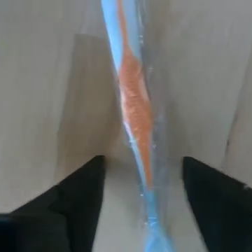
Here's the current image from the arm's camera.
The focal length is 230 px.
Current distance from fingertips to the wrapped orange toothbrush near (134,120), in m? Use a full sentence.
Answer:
Distance from the claw tips to the wrapped orange toothbrush near (134,120) is estimated at 0.029 m.
